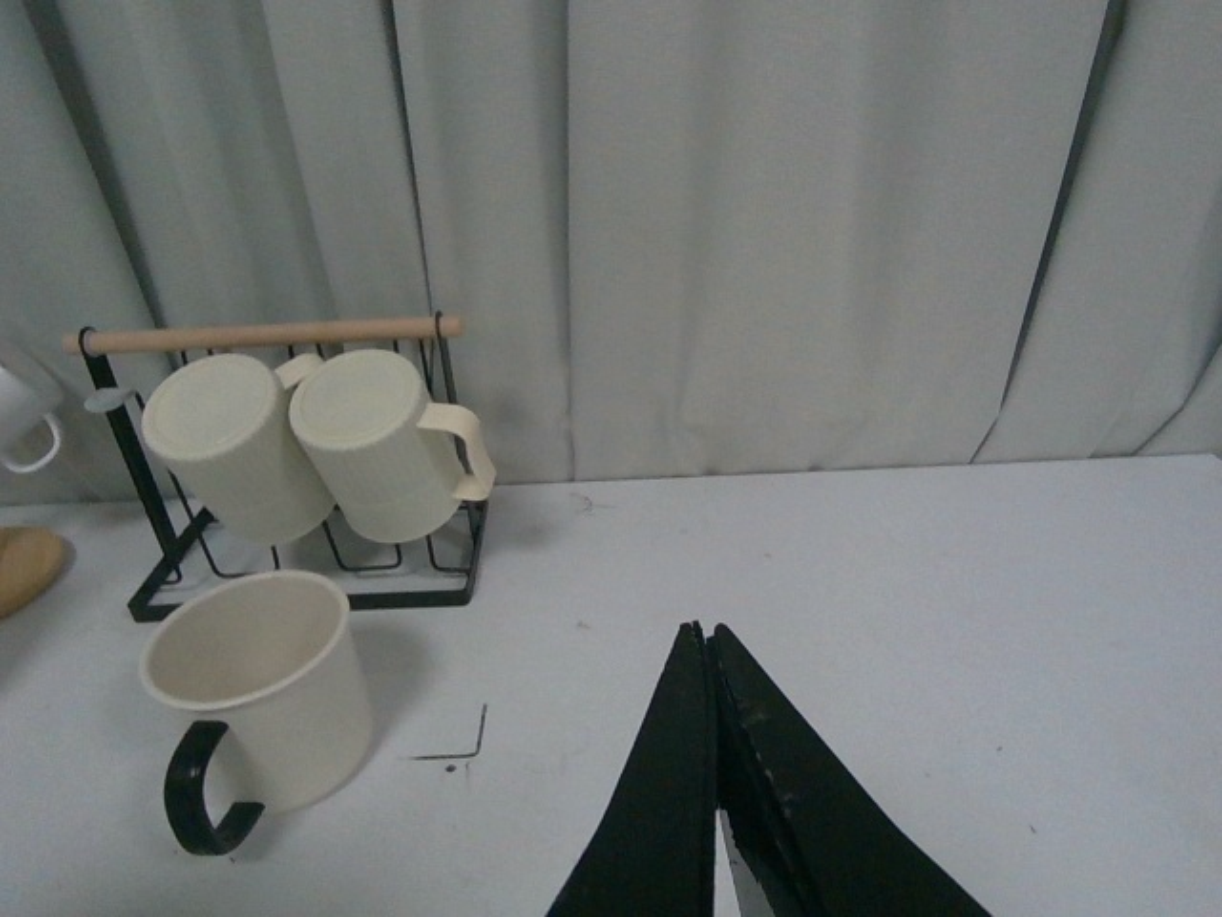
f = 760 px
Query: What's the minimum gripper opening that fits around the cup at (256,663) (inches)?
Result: Around 3 inches across.
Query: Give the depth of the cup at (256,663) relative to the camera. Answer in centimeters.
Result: Maybe 41 centimeters.
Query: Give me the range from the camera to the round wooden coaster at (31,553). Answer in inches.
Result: That's 22 inches.
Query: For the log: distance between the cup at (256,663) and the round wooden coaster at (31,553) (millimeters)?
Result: Looks like 281 millimeters.
